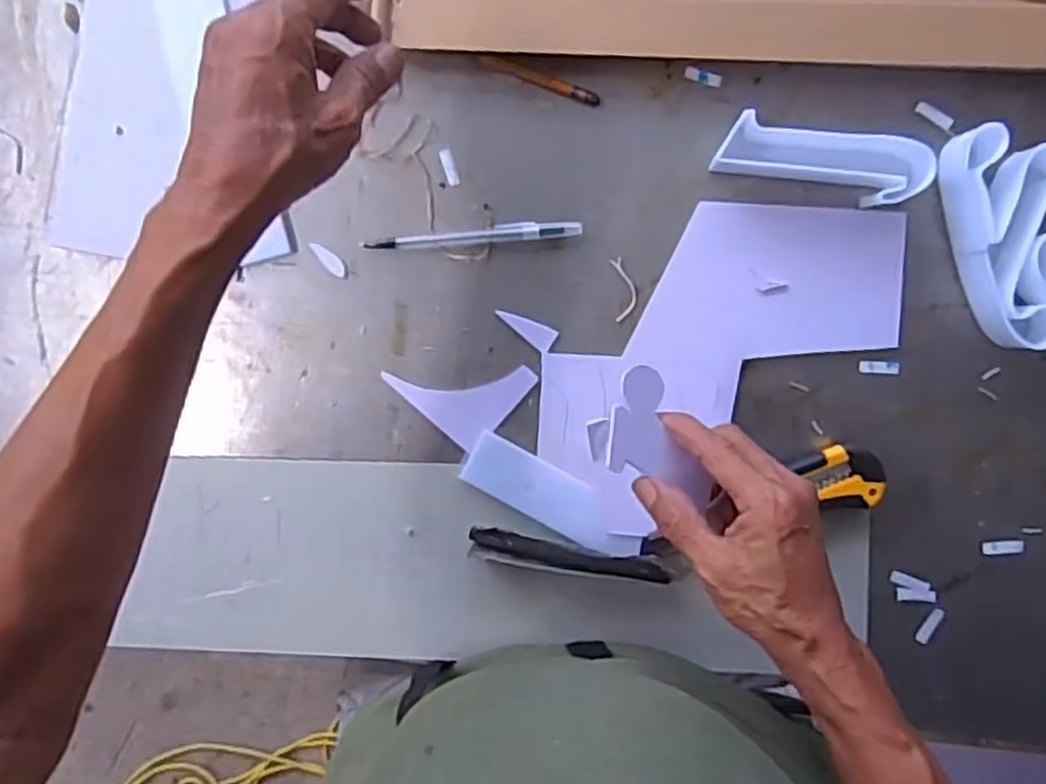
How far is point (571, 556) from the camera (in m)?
0.526
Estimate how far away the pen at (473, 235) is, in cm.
53.6
